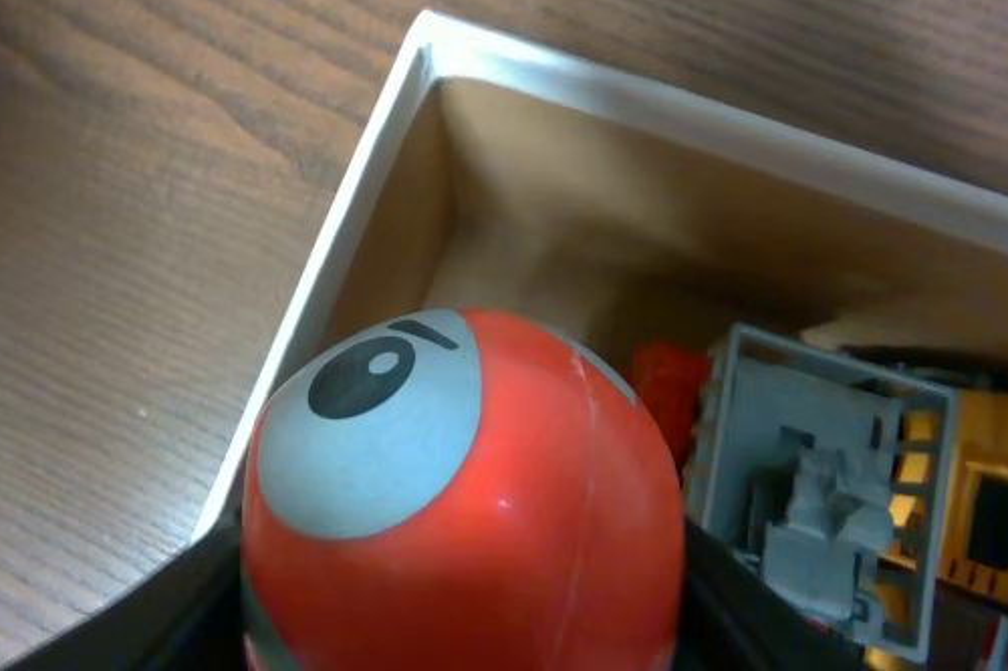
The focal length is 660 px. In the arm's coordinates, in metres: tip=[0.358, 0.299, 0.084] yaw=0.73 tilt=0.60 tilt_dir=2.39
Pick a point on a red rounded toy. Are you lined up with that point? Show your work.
Red rounded toy: at (462, 520)
Where the gripper would land if lowered vertically: (458, 545)
Offset right in the picture ≈ 0.002 m
Offset up in the picture ≈ 0.009 m
Picture right, in the arm's axes = (cos(yaw), sin(yaw)) = (cos(0.73), sin(0.73)) = (0.745, 0.667)
Picture up, in the arm's axes = (-sin(yaw), cos(yaw)) = (-0.667, 0.745)
Move = offset right × picture right + offset up × picture up = 0.002 × (0.745, 0.667) + 0.009 × (-0.667, 0.745) = (-0.005, 0.008) m
New position = tip + move = (0.358, 0.299) + (-0.005, 0.008) = (0.353, 0.307) m
Length of the move = √((-0.005)² + 0.008²) = 0.009 m
Lined up (within 0.02 m)? 0.009 < 0.02, so yes
